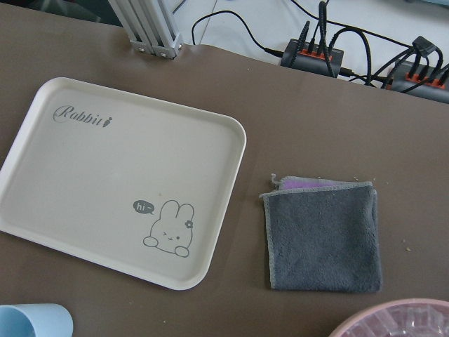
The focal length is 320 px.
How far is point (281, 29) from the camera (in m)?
0.57
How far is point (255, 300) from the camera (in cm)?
37.3
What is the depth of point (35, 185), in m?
0.44
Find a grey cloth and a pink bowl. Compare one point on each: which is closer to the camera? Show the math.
Grey cloth: pixel (321, 227), depth ≈ 37.6 cm
Pink bowl: pixel (412, 317), depth ≈ 29.1 cm
Depths: 29.1 < 37.6
Answer: pink bowl
